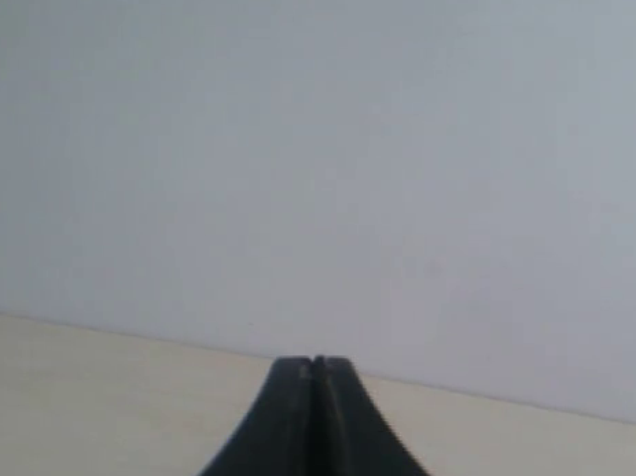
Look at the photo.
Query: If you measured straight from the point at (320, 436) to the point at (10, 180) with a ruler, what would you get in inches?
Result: Approximately 24.1 in.
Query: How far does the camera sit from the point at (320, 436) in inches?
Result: Approximately 3.7 in.
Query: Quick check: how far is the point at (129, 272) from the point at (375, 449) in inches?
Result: Approximately 24.0 in.
